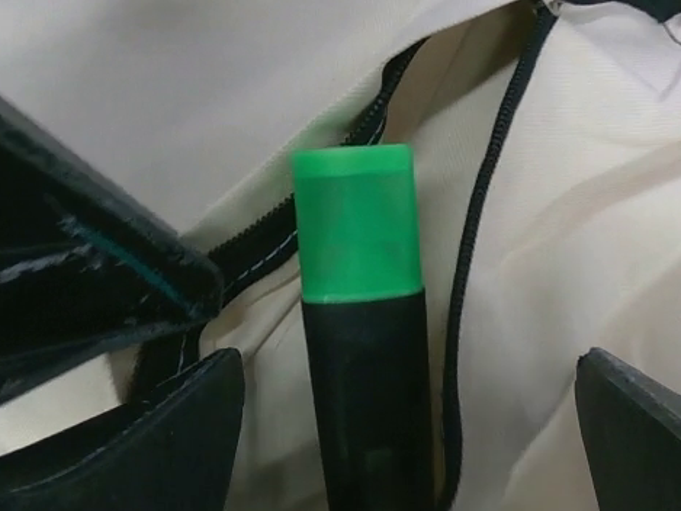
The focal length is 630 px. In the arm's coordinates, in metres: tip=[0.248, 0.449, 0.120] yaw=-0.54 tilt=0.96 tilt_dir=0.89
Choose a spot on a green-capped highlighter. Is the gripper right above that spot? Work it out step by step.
Green-capped highlighter: at (357, 225)
Spot straight below the gripper: (409, 360)
Gap right in the picture ≈ -0.014 m
Gap up in the picture ≈ 0.029 m
Picture right, in the arm's axes = (cos(yaw), sin(yaw)) = (cos(-0.54), sin(-0.54)) = (0.858, -0.514)
Picture up, in the arm's axes = (-sin(yaw), cos(yaw)) = (0.514, 0.858)
Move = gap right × picture right + gap up × picture up = -0.014 × (0.858, -0.514) + 0.029 × (0.514, 0.858) = (0.003, 0.032) m
Target = tip + move = (0.248, 0.449) + (0.003, 0.032) = (0.251, 0.481) m
Distance to move = √(0.003² + 0.032²) = 0.032 m
Lined up (within 0.02 m)? 0.032 ≥ 0.02, so no
